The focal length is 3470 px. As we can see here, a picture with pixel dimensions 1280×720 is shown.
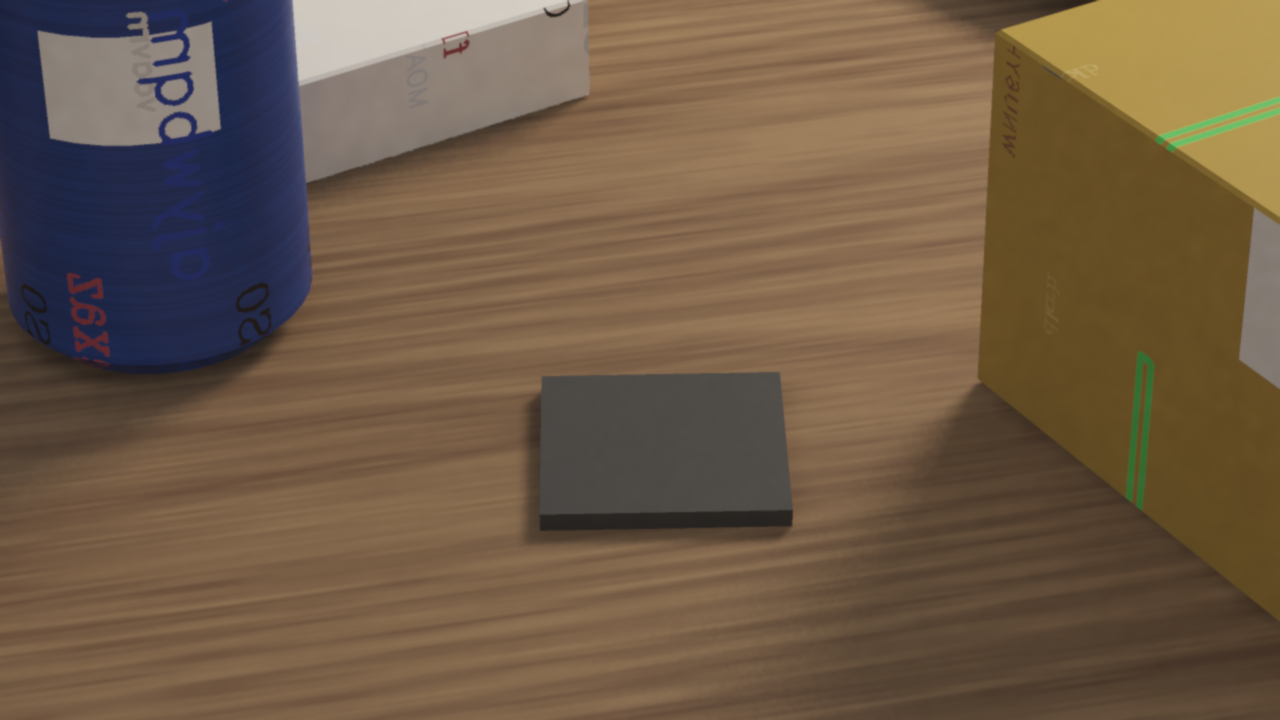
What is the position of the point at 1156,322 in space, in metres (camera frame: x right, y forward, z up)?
(0.094, 0.631, 0.007)

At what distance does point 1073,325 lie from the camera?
0.655m

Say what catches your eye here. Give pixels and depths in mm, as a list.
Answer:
- tile (663, 452): 666 mm

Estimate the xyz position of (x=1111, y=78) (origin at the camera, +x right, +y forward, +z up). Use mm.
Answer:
(86, 633, 51)

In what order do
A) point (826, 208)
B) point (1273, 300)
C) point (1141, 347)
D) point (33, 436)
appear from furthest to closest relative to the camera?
point (826, 208) → point (33, 436) → point (1141, 347) → point (1273, 300)

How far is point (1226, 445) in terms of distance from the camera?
0.622 m

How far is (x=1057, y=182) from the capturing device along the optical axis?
0.646 m

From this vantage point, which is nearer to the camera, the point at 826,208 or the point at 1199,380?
the point at 1199,380

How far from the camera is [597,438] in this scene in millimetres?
670

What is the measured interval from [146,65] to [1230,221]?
0.205 meters

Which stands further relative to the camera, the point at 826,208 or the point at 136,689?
the point at 826,208

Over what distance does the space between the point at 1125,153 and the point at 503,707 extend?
0.490 ft

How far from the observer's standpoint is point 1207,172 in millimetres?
604

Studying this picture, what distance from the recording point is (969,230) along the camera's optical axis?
0.742 metres

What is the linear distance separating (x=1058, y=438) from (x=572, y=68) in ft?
0.561

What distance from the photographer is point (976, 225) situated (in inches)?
29.28

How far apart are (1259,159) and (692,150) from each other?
0.630ft

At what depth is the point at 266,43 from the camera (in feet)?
2.194
